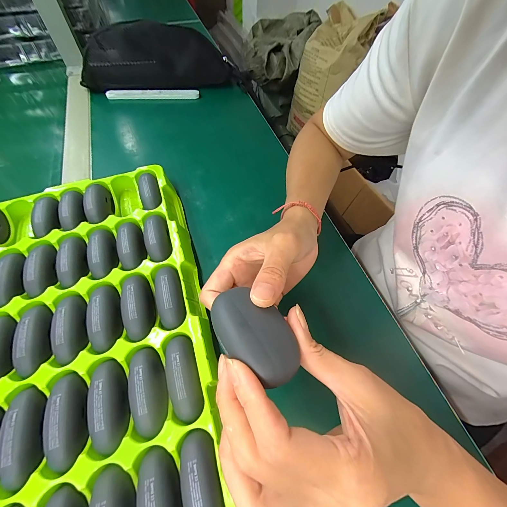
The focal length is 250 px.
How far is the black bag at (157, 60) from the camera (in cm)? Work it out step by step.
Edges: (81, 74), (233, 67)
Physical span ≈ 29.3 cm
Span in the image = √((233 - 81)² + (74 - 67)²) = 152 px
Depth = focal length × physical span / span in the image = 250 × 29.3 / 152 = 48.2 cm
